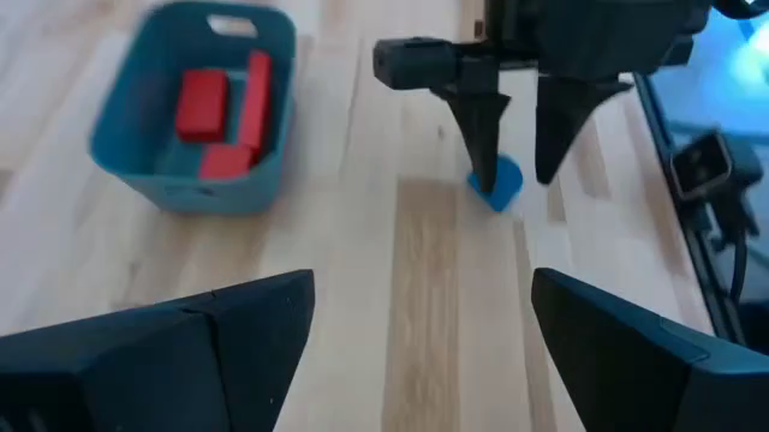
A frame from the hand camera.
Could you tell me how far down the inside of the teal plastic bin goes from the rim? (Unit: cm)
5.3
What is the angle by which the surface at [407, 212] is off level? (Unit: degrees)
0
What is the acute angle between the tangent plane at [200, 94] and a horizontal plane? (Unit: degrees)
1
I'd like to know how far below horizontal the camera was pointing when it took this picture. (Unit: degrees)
62
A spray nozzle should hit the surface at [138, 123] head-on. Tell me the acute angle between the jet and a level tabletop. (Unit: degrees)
7
